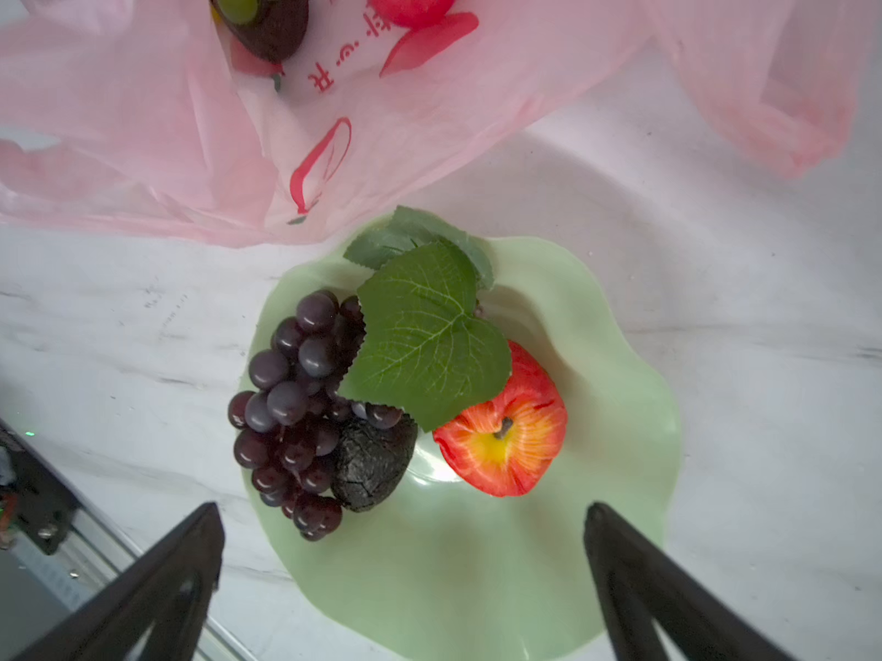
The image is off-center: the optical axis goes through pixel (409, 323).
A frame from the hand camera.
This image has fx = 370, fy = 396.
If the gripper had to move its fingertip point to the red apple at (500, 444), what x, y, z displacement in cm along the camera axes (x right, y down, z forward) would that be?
(4.8, 0.7, 8.0)
